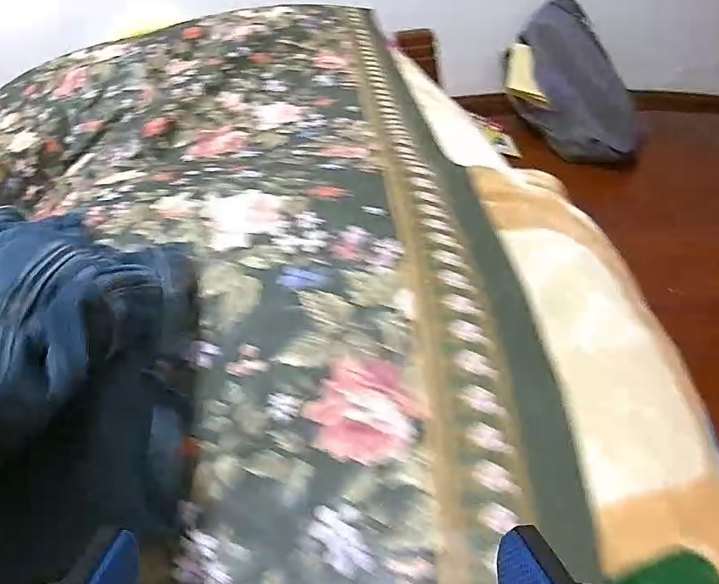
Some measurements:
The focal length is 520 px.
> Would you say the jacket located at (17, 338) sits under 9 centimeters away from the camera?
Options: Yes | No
No
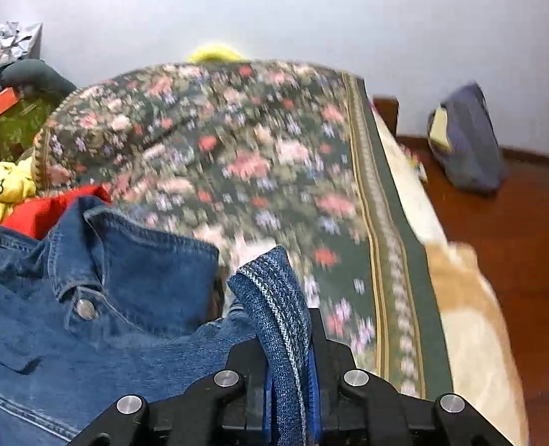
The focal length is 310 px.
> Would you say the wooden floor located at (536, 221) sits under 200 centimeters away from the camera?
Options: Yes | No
Yes
